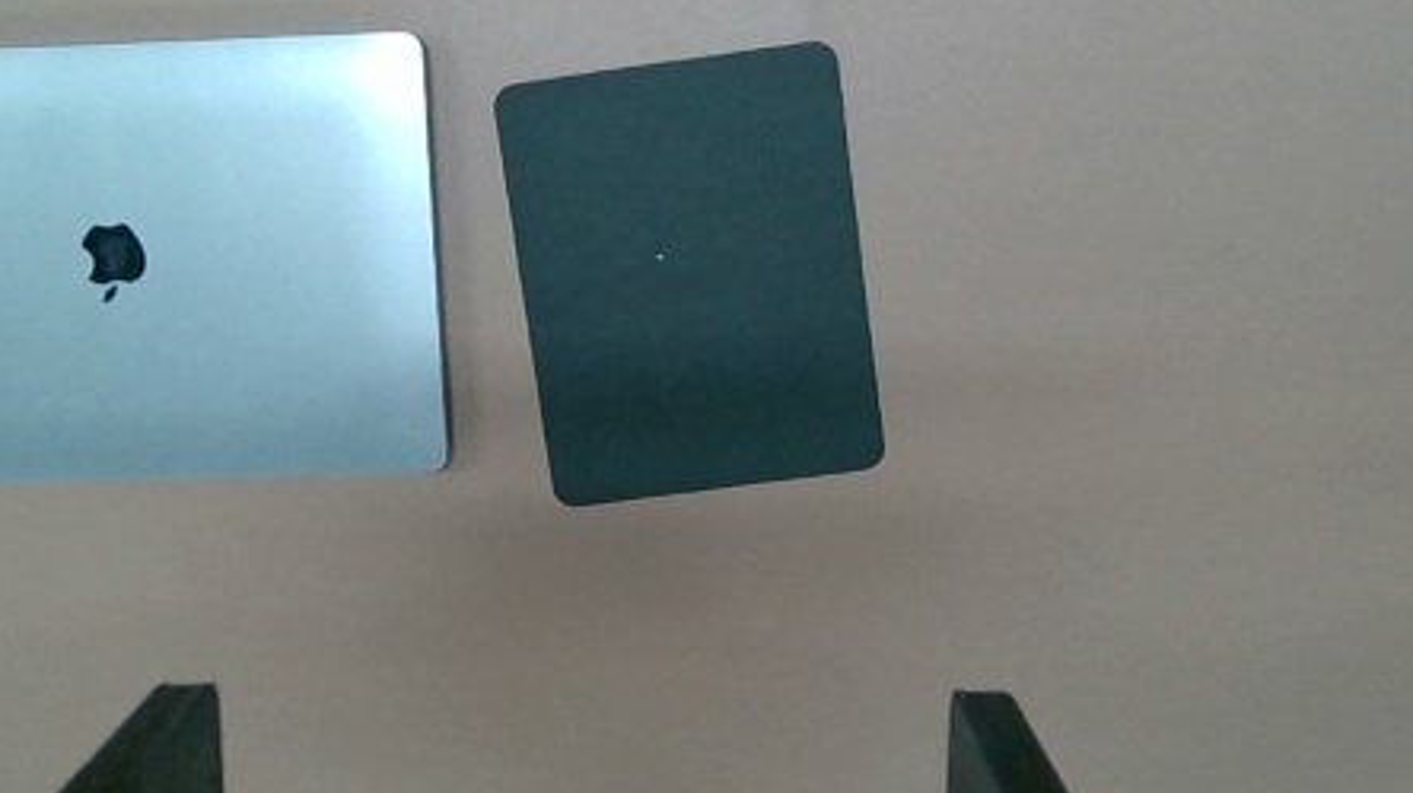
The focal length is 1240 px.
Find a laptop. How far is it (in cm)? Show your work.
Location: (106, 262)
Edges: (111, 47), (129, 479)
Apparent span = √((129 − 111)² + (479 − 47)²) = 432 px
True span ≈ 20.9 cm
Distance from the camera = focal length × true span / apparent span = 1240 × 20.9 / 432 = 60.0 cm
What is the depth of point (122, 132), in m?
0.579
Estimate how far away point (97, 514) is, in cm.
61.3
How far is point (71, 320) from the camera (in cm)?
59.0
